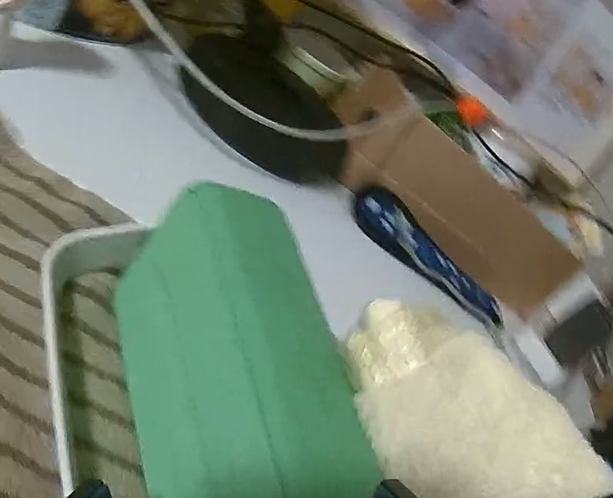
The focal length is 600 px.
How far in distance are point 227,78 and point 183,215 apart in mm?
257

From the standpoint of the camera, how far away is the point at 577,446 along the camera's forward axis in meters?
0.179

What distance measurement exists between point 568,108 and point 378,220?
1.028 feet

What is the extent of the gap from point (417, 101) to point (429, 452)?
395mm

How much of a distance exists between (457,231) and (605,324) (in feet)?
0.567

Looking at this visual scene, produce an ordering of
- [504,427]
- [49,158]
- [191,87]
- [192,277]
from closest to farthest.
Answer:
[504,427]
[192,277]
[49,158]
[191,87]

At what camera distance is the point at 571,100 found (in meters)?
0.634

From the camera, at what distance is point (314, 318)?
203mm

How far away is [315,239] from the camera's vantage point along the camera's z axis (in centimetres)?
43.8

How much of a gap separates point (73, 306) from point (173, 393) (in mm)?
76

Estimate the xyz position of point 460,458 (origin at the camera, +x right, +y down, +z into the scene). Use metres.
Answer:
(0.050, 0.065, 0.177)

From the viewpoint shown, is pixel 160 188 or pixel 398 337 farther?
pixel 160 188

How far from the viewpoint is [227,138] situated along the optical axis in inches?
17.30

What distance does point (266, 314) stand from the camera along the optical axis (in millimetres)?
190

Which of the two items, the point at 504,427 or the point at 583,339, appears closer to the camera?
the point at 504,427

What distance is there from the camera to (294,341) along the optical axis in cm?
18.9

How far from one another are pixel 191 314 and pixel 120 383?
60 mm

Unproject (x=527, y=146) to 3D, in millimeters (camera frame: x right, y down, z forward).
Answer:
(231, -113, 593)

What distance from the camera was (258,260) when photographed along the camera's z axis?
0.676 feet

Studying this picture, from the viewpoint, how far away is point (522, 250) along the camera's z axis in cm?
57.9

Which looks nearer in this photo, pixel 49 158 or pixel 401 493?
pixel 401 493

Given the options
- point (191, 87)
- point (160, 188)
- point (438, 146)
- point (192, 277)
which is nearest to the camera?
point (192, 277)

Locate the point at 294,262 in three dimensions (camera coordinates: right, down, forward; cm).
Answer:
(-0.5, 0.5, 21.8)
